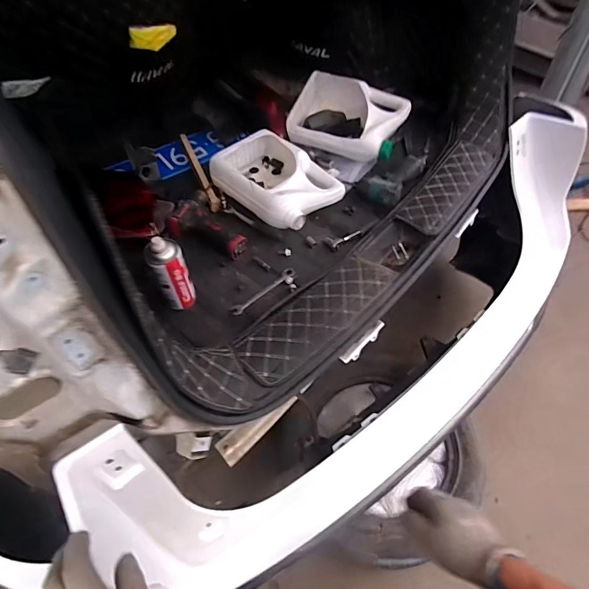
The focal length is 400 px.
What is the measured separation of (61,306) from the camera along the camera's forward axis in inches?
17.88

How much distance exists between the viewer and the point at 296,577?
116.0cm

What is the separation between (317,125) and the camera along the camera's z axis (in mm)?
1169

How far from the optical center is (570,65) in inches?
78.02

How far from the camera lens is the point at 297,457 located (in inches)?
45.43

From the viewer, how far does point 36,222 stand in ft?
1.329

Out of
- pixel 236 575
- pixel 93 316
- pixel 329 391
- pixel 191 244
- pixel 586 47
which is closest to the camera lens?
pixel 93 316

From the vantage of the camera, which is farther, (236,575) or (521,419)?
(521,419)

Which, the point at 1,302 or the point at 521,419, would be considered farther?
the point at 521,419

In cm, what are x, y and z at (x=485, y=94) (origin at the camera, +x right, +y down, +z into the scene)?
(50.6, -53.0, 106.4)

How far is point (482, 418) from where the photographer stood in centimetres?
145.0

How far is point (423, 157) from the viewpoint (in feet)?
3.449

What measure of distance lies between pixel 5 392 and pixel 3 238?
0.220 metres

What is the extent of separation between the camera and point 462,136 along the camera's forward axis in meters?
1.098

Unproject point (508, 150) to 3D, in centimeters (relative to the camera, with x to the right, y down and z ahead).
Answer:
(58.7, -39.6, 110.2)

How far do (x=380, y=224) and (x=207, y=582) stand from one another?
2.602 feet

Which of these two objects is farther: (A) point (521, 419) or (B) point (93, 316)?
(A) point (521, 419)

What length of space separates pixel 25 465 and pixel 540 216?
4.431 ft

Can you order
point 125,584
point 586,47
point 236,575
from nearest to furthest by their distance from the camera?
point 125,584
point 236,575
point 586,47

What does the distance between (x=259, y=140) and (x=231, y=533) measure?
3.042 feet

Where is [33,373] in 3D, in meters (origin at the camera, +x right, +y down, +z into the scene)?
(-0.326, 0.098, 0.501)

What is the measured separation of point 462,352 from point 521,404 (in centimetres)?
57.7

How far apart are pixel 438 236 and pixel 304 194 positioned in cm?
31.8
